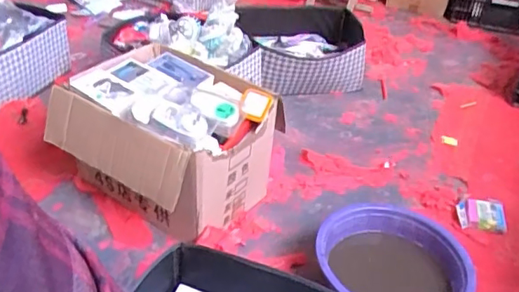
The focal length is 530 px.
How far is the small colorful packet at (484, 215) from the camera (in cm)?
126.9
